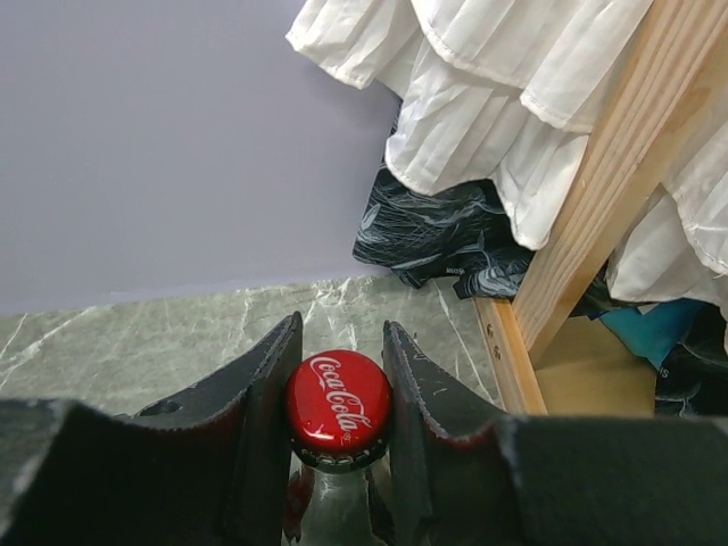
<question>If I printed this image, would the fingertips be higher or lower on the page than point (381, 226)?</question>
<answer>The fingertips are lower in the image.</answer>
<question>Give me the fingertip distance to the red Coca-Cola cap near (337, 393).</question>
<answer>4.2 cm in a straight line.</answer>
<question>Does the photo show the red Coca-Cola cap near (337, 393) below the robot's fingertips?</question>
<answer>Yes.</answer>
